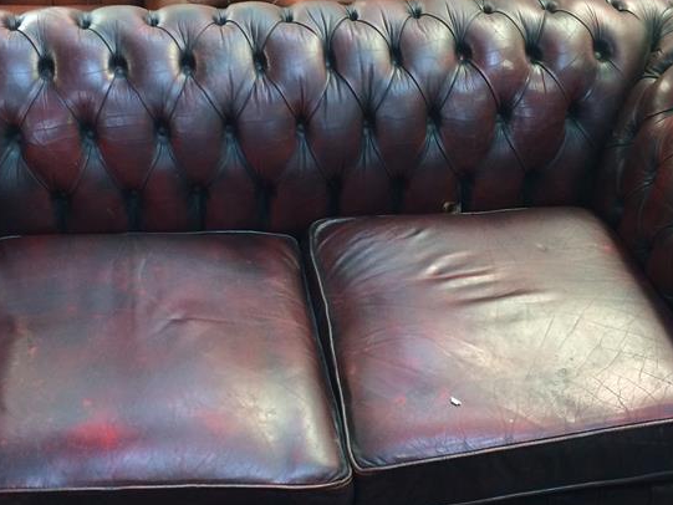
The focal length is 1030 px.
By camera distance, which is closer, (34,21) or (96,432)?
(96,432)

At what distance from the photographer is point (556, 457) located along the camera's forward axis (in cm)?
146

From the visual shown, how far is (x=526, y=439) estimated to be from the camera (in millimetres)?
1437

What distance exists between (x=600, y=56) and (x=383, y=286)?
574 mm

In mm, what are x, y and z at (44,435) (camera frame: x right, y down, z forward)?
(-386, 242, 1355)

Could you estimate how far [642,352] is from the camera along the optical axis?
1560 millimetres

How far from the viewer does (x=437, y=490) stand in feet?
4.74

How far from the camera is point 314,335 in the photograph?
5.26 feet

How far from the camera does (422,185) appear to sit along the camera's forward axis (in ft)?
5.96

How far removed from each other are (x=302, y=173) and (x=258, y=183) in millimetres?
78

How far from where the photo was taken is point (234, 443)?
1375 mm

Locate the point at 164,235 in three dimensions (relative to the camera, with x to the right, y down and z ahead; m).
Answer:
(-0.29, -0.03, 1.73)

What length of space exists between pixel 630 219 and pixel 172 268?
77 cm

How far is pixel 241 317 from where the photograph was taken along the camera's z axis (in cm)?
157

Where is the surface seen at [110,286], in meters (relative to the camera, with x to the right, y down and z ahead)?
(-0.35, 0.05, 1.60)

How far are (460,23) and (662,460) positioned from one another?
30.9 inches

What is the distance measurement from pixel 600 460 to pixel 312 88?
0.73 metres

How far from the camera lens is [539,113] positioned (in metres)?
1.79

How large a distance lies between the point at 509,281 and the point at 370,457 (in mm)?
414

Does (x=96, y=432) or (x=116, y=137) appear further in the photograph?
(x=116, y=137)

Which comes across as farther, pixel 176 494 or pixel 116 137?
pixel 116 137
